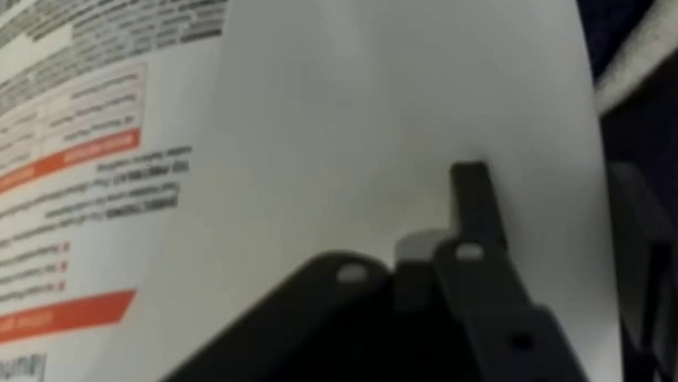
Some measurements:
Which object, the spot at pixel 409,131 or the white label at pixel 125,39, has more distance to the camera?
the white label at pixel 125,39
What's the camera's distance to the spot at pixel 280,142?
17.2 centimetres
Estimate the distance from the camera to the spot at pixel 419,135.
16.5 centimetres
If I'm looking through this camera, how far away is the spot at pixel 85,269?
18.4 centimetres
What depth would a depth sensor at the camera report for the spot at pixel 481,105?
16.4 centimetres
In terms of distance to the camera, which is greater: the spot at pixel 631,286 or the spot at pixel 145,163?
the spot at pixel 145,163
